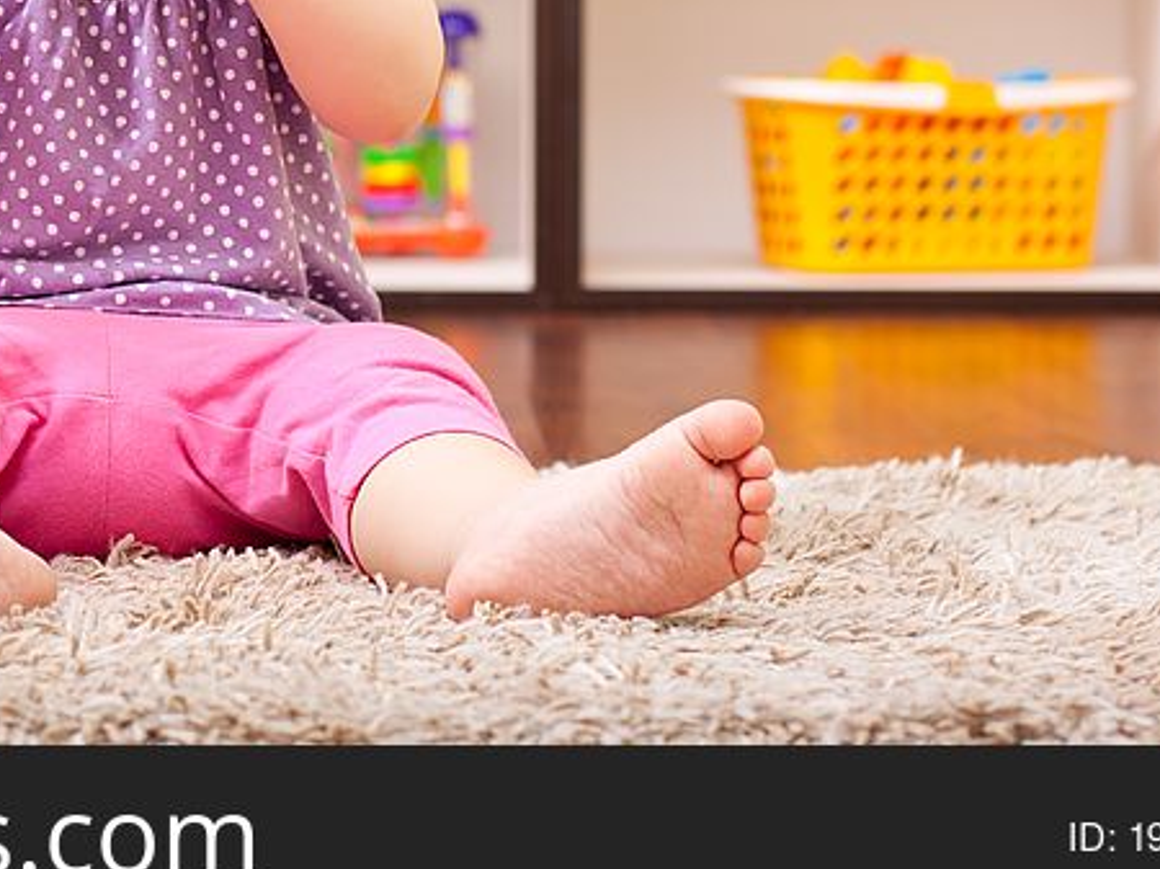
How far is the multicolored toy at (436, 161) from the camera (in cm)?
218.2
